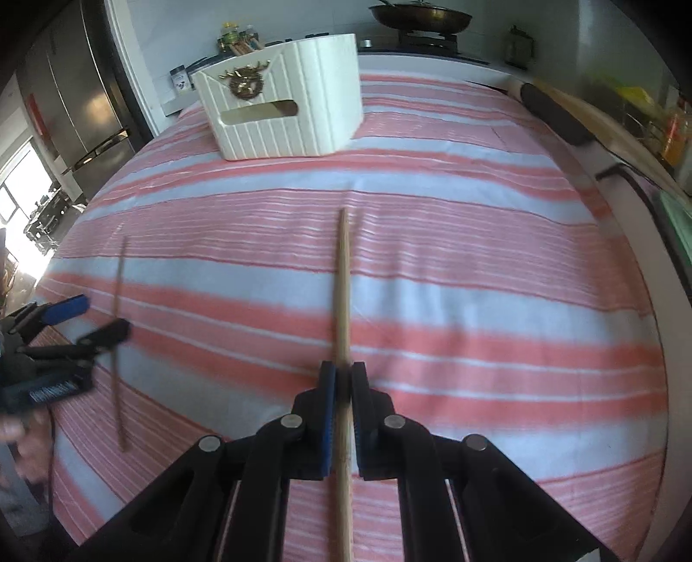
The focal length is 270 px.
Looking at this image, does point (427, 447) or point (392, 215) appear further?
point (392, 215)

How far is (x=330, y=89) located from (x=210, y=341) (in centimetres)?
22.9

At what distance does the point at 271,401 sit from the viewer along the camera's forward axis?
124 mm

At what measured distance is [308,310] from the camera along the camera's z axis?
0.149 meters

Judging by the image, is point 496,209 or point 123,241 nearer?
point 496,209

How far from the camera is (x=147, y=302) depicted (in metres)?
0.168

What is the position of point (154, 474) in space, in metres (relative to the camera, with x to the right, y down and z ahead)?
(-0.111, 0.104, 0.101)

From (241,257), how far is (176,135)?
483 mm

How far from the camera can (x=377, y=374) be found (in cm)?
12.6

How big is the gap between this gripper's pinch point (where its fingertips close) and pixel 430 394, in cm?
4.5

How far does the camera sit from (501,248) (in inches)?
6.16

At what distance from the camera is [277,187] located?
0.217m

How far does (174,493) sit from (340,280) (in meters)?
0.135

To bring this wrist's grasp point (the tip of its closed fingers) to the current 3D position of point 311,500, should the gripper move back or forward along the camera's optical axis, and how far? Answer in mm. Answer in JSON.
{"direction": "back", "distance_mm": 33}

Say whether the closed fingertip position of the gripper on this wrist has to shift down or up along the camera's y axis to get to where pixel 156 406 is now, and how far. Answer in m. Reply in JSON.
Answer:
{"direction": "down", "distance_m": 0.030}

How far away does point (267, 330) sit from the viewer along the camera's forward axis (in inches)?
5.74

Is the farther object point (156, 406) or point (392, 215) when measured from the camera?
point (392, 215)

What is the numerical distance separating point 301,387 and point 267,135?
0.795 ft

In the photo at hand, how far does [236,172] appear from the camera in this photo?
0.247 metres

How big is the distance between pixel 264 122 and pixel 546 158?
12.33 inches

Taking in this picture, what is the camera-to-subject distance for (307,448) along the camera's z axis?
0.067m

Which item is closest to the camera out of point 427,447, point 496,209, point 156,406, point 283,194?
point 427,447

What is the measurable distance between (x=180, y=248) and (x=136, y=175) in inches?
12.41

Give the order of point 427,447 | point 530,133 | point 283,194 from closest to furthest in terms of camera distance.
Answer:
point 427,447
point 283,194
point 530,133

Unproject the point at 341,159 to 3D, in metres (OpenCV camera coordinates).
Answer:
(0.000, -0.134, 0.231)

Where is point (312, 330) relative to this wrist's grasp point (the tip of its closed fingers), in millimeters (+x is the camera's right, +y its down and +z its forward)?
(-17, -19, 13)

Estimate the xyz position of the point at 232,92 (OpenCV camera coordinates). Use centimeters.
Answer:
(-10.8, -20.2, 18.6)
